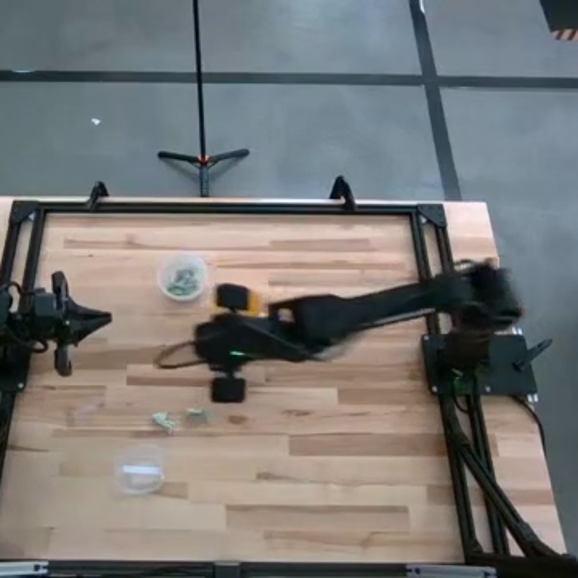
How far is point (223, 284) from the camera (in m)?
0.812
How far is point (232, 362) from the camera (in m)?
0.804
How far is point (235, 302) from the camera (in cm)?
81.3
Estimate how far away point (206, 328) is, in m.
0.752
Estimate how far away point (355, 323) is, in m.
0.666
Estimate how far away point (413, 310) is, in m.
0.652
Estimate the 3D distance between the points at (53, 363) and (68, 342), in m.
0.047
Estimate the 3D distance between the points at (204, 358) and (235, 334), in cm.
9.9
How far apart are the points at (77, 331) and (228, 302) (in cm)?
27.0
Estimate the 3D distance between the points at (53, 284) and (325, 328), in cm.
49.0
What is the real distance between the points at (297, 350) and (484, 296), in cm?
26.2
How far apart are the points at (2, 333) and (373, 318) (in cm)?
57.4
